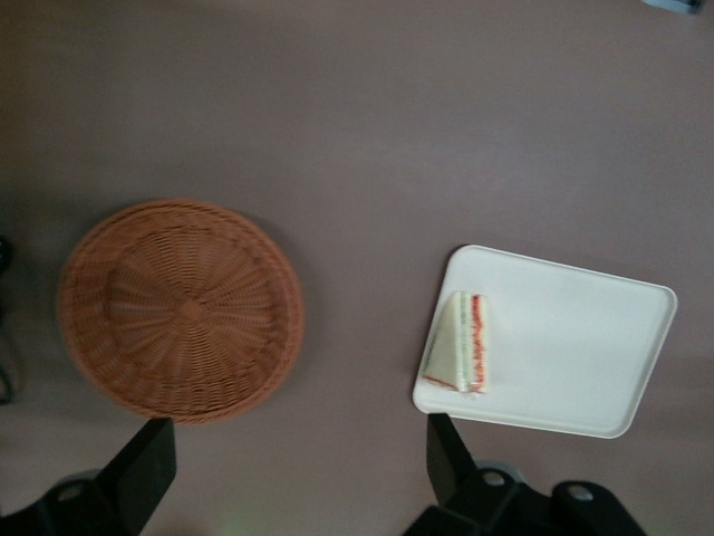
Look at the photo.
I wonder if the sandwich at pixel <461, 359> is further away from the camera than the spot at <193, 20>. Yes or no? yes
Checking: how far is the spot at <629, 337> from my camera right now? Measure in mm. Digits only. 674
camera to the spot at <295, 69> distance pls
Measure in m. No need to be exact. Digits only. 0.53
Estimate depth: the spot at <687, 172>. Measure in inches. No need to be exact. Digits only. 24
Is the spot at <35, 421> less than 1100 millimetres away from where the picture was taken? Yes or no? yes
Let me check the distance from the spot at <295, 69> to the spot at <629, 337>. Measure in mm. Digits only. 630
